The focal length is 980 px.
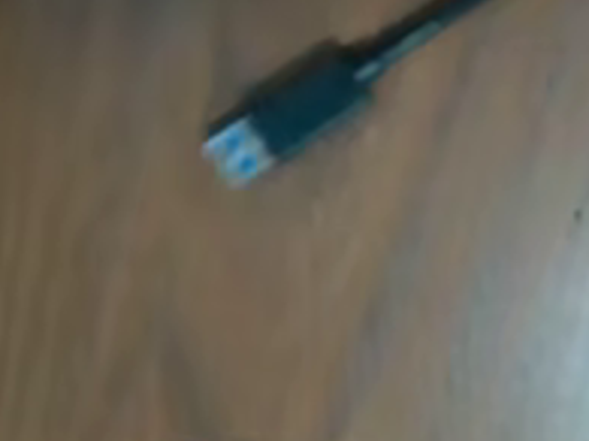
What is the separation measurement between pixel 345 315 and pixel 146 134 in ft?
0.207

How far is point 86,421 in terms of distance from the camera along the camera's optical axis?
0.258 meters

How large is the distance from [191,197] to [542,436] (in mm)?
101

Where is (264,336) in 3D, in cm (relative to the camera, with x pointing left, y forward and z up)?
(0.6, 24.2, -2.8)

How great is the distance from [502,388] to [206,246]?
78 mm

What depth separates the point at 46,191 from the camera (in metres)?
0.245

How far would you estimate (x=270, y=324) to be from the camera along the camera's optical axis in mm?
241

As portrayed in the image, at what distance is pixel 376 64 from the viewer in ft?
0.719

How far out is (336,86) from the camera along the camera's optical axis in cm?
22.0

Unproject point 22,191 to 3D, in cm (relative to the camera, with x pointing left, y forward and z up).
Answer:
(6.4, 24.6, 0.7)

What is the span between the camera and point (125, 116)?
23.6 centimetres

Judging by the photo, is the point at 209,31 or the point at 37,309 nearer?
the point at 209,31

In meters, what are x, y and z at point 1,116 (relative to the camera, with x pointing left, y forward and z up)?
(0.068, 0.243, 0.025)

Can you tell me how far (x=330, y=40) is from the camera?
221 millimetres

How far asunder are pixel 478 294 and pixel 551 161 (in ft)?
0.117

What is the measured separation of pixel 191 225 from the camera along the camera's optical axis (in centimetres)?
23.9

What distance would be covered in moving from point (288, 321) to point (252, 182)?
0.035 meters

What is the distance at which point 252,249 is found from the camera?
0.237m

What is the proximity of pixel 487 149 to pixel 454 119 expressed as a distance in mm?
10
